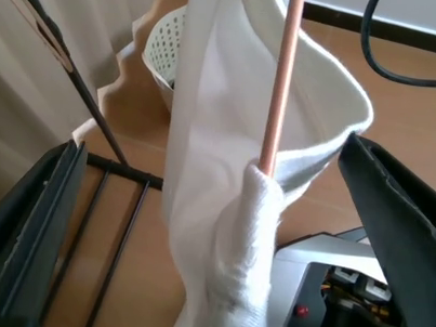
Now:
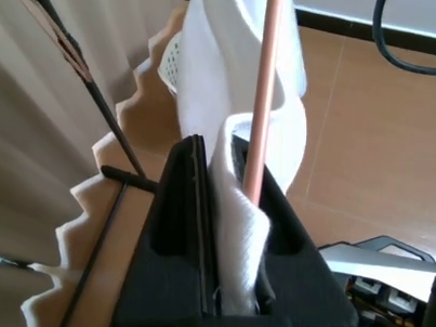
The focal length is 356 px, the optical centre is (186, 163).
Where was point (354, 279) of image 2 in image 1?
[333, 269]
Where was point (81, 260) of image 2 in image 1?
[62, 248]
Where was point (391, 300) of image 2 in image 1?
[368, 289]
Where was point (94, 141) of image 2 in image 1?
[74, 127]
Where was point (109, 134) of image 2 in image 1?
[90, 121]
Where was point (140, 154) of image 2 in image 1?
[122, 141]
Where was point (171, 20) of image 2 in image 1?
[156, 2]
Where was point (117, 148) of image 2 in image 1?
[98, 135]
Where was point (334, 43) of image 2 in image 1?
[320, 33]
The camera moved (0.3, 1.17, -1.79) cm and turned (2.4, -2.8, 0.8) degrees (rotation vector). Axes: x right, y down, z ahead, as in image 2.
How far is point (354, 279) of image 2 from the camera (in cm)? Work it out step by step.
Same point in image 1: (333, 269)
Lens distortion: small
Corrected for the turn = (333, 269) rotated by (-2.4, 2.8, -0.8) degrees = (358, 286)
Shift in y = 286 − 279 = 7 px, too small to triangulate
Depth by eye ≈ 102.3 cm
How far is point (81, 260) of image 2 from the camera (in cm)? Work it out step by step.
Same point in image 1: (62, 248)
Lens distortion: small
Corrected for the turn = (62, 248) rotated by (-2.4, 2.8, -0.8) degrees = (81, 264)
Shift in y = 264 − 260 = 4 px, too small to triangulate
Depth by eye ≈ 131.0 cm
